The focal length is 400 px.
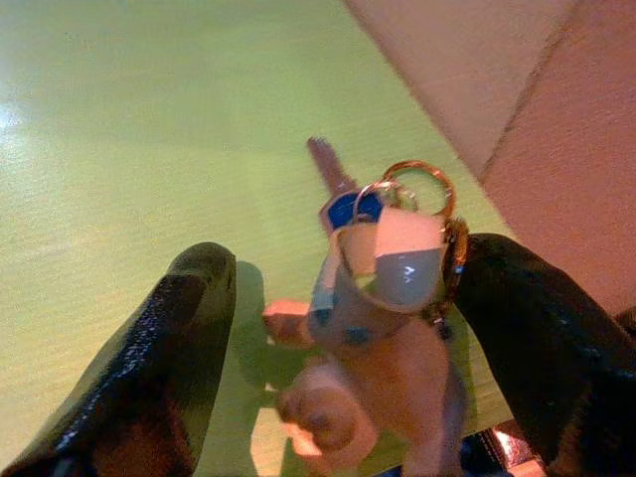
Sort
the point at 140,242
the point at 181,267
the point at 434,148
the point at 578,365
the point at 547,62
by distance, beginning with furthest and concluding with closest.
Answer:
the point at 434,148
the point at 140,242
the point at 547,62
the point at 181,267
the point at 578,365

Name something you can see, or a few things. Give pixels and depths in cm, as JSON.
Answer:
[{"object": "blue-capped key", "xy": [344, 210], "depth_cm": 12.1}]

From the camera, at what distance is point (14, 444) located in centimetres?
9.6

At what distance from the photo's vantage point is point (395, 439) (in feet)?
0.320

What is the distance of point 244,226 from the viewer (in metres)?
0.130

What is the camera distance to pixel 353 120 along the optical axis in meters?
0.158

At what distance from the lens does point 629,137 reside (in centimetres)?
11.4

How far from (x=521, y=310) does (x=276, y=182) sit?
0.298 feet

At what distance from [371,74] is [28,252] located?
147 millimetres

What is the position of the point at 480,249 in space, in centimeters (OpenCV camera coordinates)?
(3.5, 0.3, 8.8)

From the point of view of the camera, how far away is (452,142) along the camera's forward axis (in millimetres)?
148

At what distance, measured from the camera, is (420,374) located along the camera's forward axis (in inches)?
3.37

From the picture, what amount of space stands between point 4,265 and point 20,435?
0.052m

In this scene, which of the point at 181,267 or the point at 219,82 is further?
the point at 219,82

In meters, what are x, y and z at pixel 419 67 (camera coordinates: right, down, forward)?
(0.040, -0.067, 0.158)

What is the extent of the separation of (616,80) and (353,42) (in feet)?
0.396

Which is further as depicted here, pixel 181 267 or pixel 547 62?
pixel 547 62

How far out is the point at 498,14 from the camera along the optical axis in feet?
0.378
